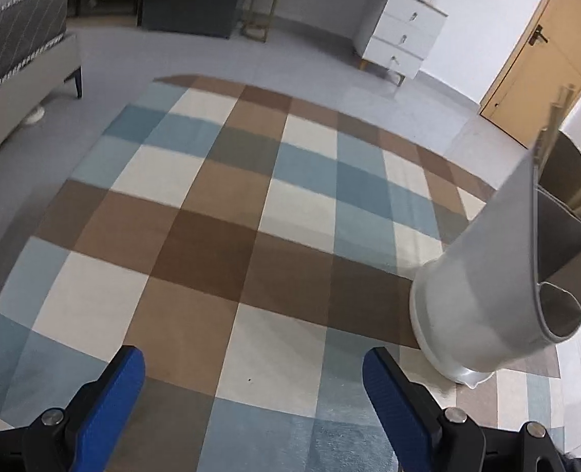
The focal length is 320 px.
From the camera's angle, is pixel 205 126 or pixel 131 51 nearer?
pixel 205 126

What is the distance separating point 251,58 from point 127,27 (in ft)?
2.489

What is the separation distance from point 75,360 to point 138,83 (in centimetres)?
107.2

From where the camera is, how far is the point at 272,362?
0.598 ft

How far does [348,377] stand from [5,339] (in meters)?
0.226

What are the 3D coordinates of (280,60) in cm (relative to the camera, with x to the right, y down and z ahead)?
(-2.5, -83.6, 134.5)

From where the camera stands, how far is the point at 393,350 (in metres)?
0.214

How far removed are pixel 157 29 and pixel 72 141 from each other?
3.301 ft

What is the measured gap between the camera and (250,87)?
379 mm

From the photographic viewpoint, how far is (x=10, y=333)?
0.132 metres

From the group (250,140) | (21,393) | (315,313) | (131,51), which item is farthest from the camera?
(131,51)

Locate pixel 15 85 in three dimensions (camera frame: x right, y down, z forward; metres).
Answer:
(-0.604, -0.376, 0.455)

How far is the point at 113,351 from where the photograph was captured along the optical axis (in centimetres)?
15.4

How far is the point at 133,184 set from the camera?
0.231 m

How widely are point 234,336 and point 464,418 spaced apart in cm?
14.5

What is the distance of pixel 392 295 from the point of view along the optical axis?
0.244 m

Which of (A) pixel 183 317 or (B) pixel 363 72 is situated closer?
(A) pixel 183 317

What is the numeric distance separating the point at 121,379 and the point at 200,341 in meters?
0.095

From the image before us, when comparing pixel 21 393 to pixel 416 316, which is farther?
pixel 416 316

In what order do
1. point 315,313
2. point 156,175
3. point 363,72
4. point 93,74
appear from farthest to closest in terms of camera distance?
point 363,72 → point 93,74 → point 156,175 → point 315,313

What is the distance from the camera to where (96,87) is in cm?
86.3

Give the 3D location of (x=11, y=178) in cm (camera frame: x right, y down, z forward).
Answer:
(-68.3, -17.0, 55.5)

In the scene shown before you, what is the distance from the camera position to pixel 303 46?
1.589m
